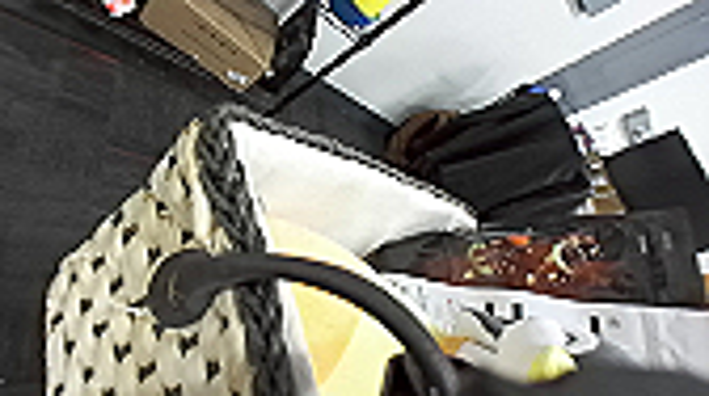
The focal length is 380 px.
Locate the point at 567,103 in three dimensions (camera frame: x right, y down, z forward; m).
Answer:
(1.283, -0.623, 2.218)

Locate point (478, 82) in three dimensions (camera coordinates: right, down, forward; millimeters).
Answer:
(654, -642, 1909)

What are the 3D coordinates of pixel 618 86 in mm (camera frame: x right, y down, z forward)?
(1553, -710, 2174)

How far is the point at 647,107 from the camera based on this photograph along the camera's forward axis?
2.329 metres

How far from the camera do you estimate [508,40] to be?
5.599ft

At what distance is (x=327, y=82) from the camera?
5.812 ft

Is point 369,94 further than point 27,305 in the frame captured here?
Yes

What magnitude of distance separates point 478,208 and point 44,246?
1374 mm

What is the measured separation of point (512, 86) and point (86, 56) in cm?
184.2

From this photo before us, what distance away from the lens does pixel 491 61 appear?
1.801 meters

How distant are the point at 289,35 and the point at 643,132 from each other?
7.757ft

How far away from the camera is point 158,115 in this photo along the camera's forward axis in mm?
1137

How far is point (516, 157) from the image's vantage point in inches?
58.38

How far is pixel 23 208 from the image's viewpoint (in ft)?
2.605

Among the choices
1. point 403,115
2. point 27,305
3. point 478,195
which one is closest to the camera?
point 27,305

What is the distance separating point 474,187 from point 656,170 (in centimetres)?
99.7

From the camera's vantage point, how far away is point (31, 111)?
87.8cm

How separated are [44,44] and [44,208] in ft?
1.480

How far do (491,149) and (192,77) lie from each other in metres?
1.196

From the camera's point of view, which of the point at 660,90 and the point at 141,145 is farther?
the point at 660,90

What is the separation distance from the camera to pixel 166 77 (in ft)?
3.978

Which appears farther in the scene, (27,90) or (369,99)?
(369,99)

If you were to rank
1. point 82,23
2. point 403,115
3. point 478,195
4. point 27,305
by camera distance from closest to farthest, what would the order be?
point 27,305, point 82,23, point 478,195, point 403,115
